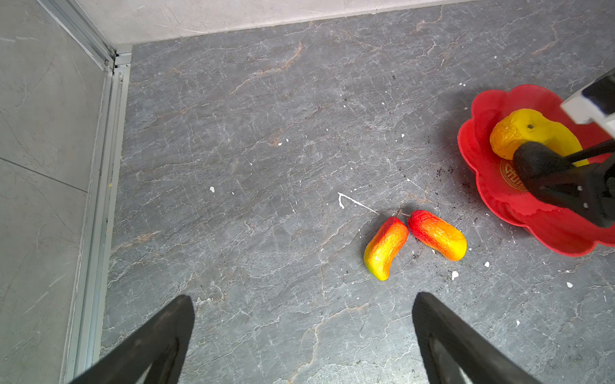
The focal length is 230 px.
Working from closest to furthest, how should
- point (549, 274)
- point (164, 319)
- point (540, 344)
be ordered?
point (164, 319)
point (540, 344)
point (549, 274)

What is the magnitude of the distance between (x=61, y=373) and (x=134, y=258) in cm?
16.6

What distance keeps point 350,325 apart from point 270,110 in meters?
0.343

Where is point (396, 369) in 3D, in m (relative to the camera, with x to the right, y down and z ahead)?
(0.112, 0.208, 0.300)

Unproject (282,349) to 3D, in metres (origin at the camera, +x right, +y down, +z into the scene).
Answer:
(-0.033, 0.190, 0.305)

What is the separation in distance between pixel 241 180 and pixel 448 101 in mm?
401

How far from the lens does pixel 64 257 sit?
1.121ft

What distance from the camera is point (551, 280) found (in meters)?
0.333

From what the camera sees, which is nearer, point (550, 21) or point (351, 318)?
point (351, 318)

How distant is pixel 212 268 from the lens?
0.332m

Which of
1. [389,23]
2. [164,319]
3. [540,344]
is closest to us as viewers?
[164,319]

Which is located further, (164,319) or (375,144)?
(375,144)

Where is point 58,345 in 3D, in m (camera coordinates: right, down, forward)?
(-0.347, 0.199, 0.322)

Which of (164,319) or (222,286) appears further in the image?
(222,286)

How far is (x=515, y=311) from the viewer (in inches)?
12.64

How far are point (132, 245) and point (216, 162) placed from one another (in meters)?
0.166

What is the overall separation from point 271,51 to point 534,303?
578mm

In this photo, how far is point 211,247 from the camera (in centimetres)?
34.0

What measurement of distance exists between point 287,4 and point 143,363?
0.566 metres

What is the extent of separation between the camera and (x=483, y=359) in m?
0.065

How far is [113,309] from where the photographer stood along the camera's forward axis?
31.9cm

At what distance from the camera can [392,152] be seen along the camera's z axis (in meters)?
0.390

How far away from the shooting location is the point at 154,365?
0.276ft
